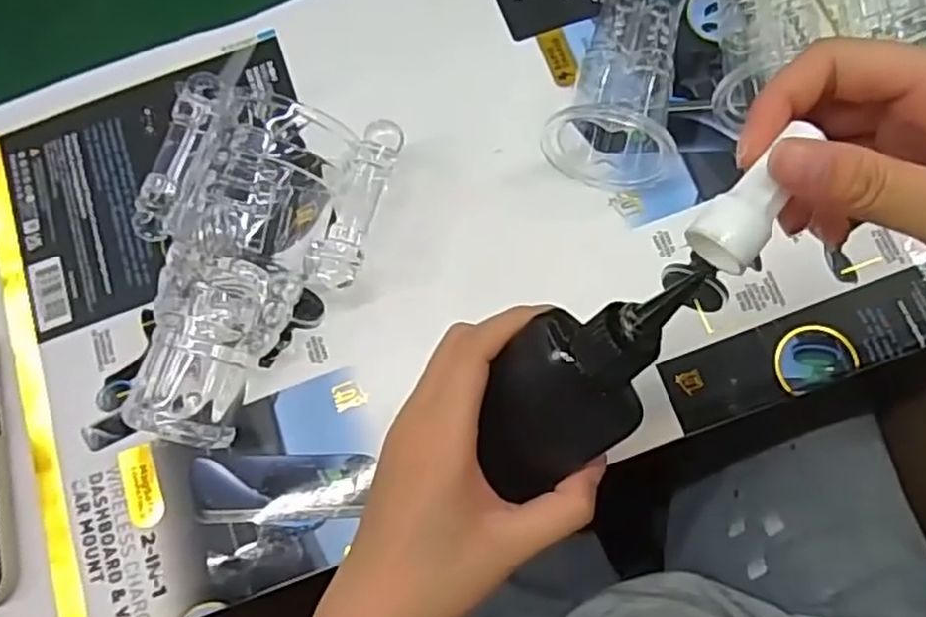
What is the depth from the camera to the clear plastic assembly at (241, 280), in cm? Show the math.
Edges: (293, 100), (177, 444)
Actual size across the line of sight ~ 19.3 cm
Size in the image = sqrt((293 - 177)**2 + (444 - 100)**2) = 363 px
Focal length ~ 710 px
Depth = focal length * actual size / size in the image = 710 * 19.3 / 363 = 37.7 cm
